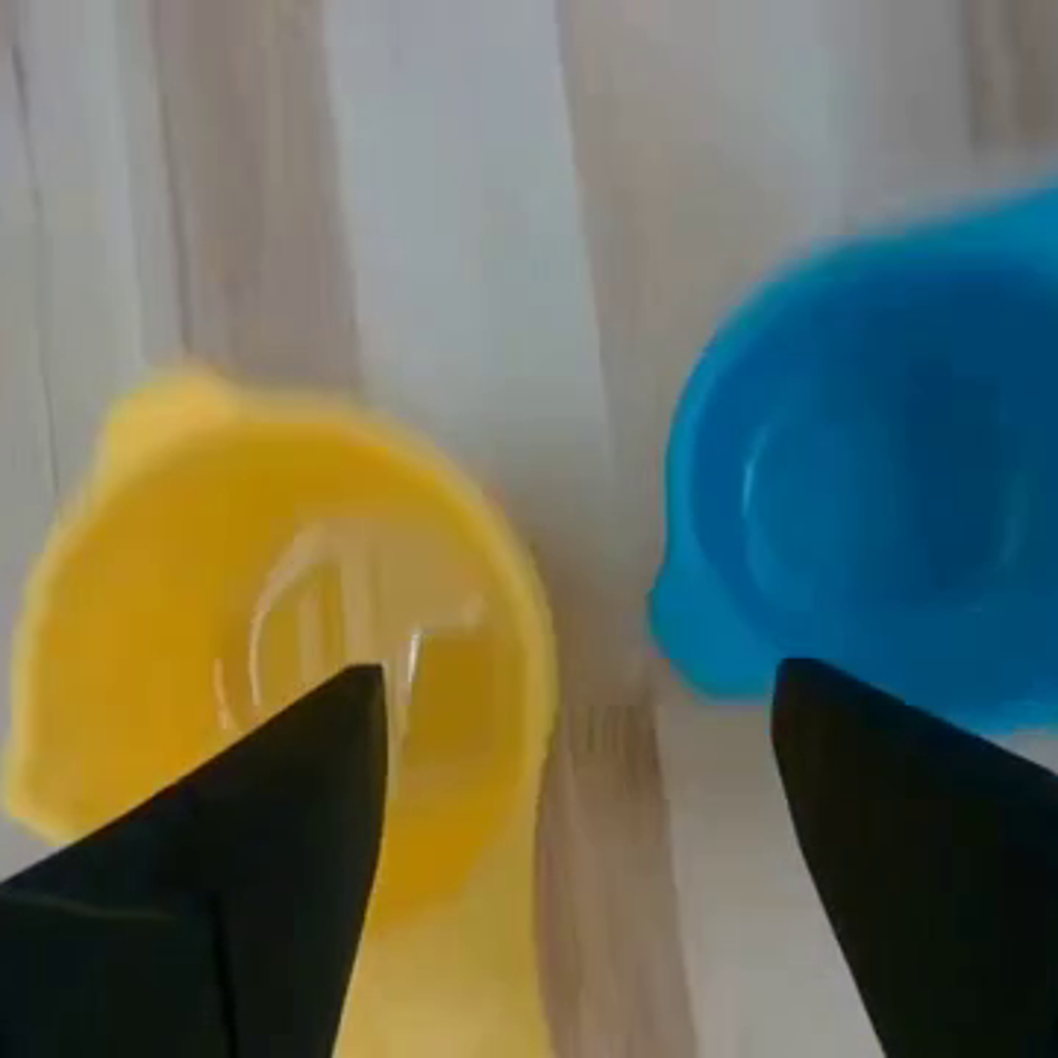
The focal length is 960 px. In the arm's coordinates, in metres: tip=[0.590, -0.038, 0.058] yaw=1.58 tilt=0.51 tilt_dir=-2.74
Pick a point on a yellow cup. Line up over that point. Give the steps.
Yellow cup: pixel (277, 662)
Where the gripper would land: (620, 688)
Error right in the image ≈ -0.059 m
Error up in the image ≈ 0.005 m
Image right, in the arm's axes = (cos(yaw), sin(yaw)) = (cos(1.58), sin(1.58)) = (-0.009, 1.000)
Image up, in the arm's axes = (-sin(yaw), cos(yaw)) = (-1.000, -0.009)
Move = error right * image right + error up * image up = -0.059 * (-0.009, 1.000) + 0.005 * (-1.000, -0.009) = (-0.004, -0.059) m
Target = tip + move = (0.590, -0.038) + (-0.004, -0.059) = (0.586, -0.097) m
Length of the move = sqrt((-0.004)^2 + (-0.059)^2) = 0.059 m
Lined up already (within 0.02 m)? 0.059 >= 0.02, so no
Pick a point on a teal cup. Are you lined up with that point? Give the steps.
Teal cup: pixel (938, 515)
Where the gripper would land: (620, 688)
Error right in the image ≈ 0.050 m
Error up in the image ≈ 0.027 m
Image right, in the arm's axes = (cos(yaw), sin(yaw)) = (cos(1.58), sin(1.58)) = (-0.009, 1.000)
Image up, in the arm's axes = (-sin(yaw), cos(yaw)) = (-1.000, -0.009)
Move = error right * image right + error up * image up = 0.050 * (-0.009, 1.000) + 0.027 * (-1.000, -0.009) = (-0.027, 0.050) m
Target = tip + move = (0.590, -0.038) + (-0.027, 0.050) = (0.563, 0.012) m
Length of the move = sqrt((-0.027)^2 + 0.050^2) = 0.057 m
Lined up (within 0.02 m)? 0.057 >= 0.02, so no
